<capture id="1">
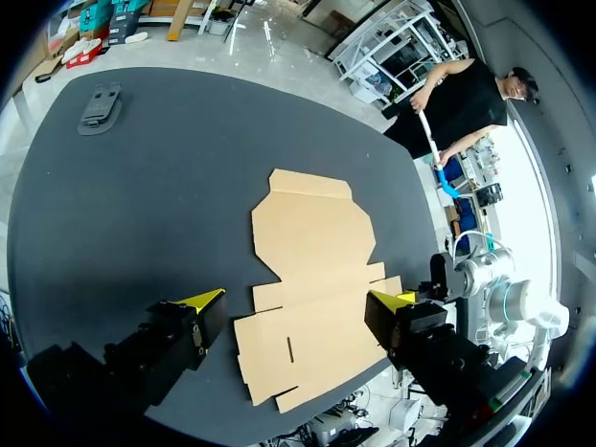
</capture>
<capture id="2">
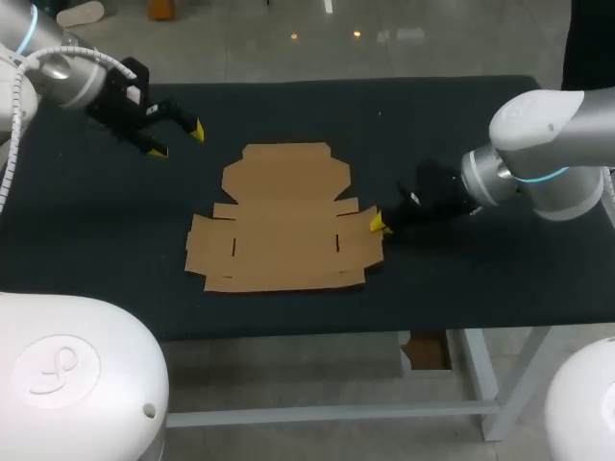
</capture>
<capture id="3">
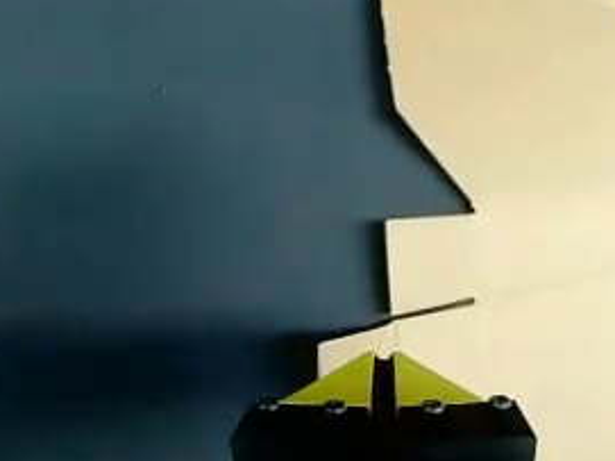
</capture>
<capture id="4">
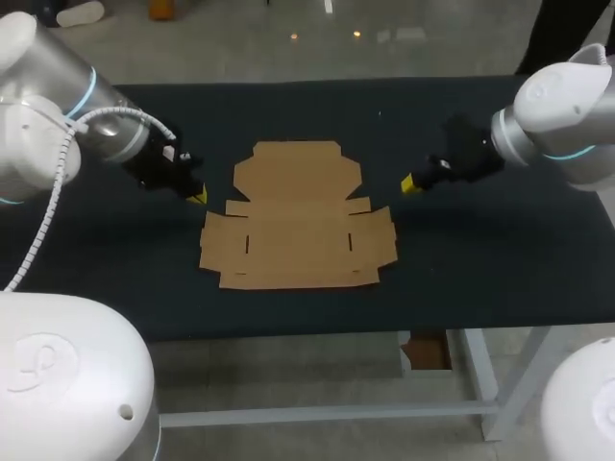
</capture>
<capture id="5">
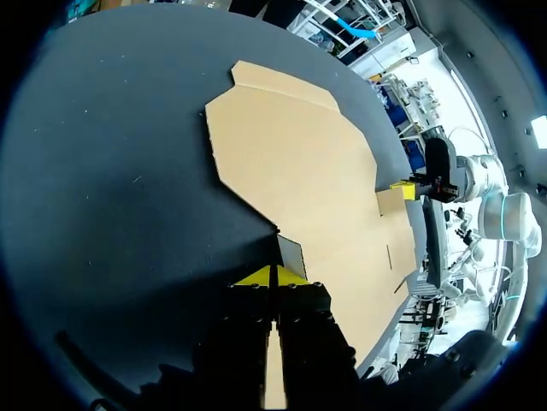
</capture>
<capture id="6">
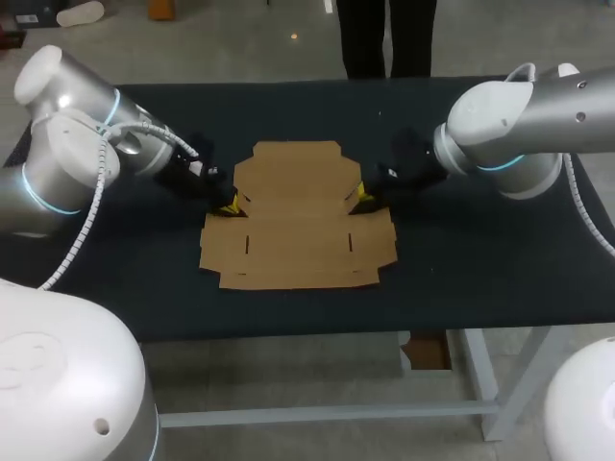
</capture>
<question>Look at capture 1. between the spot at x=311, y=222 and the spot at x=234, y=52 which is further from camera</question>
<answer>spot at x=234, y=52</answer>
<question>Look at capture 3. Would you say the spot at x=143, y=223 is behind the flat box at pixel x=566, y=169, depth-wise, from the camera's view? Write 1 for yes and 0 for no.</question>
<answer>0</answer>
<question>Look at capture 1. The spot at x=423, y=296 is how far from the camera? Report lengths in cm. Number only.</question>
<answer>35.7</answer>
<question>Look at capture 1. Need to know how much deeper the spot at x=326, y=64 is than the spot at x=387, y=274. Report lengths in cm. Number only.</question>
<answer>187.0</answer>
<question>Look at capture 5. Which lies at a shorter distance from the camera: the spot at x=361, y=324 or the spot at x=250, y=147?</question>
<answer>spot at x=250, y=147</answer>
